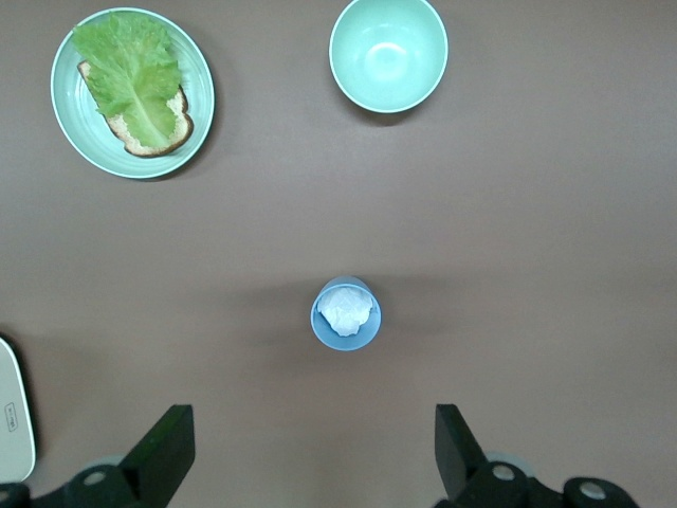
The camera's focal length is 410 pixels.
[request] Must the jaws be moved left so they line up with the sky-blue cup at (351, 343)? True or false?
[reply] false
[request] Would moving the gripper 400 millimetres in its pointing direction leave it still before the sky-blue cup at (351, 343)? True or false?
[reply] false
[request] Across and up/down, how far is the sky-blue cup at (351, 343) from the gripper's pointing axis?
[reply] 22 millimetres right, then 71 millimetres down
